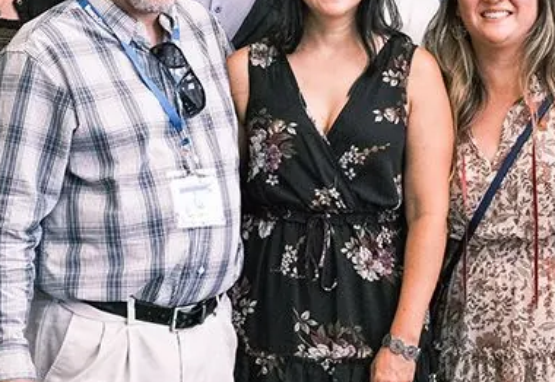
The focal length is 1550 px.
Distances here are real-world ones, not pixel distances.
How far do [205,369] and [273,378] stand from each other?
0.54 ft

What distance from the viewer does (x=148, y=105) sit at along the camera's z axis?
9.67ft

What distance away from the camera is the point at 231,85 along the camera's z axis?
10.5 feet

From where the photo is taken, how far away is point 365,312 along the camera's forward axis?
3.09 m

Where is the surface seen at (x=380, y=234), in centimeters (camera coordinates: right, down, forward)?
(21, 9, 312)

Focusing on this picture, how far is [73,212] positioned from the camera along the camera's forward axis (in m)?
2.95

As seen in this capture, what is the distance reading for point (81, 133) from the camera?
9.54 ft

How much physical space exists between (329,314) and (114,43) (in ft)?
2.23

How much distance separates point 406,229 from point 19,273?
784 mm

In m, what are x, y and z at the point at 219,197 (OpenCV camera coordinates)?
(-0.11, 0.01, 3.00)

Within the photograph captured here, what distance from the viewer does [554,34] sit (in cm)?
312

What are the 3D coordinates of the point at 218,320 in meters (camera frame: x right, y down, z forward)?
(-0.12, 0.25, 3.08)

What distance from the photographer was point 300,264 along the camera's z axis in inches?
122

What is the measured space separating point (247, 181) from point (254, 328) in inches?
11.8

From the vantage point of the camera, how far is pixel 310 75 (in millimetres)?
3152

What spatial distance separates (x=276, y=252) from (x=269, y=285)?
0.22 ft

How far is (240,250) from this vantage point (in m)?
3.08

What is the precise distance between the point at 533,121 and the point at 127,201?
0.83m
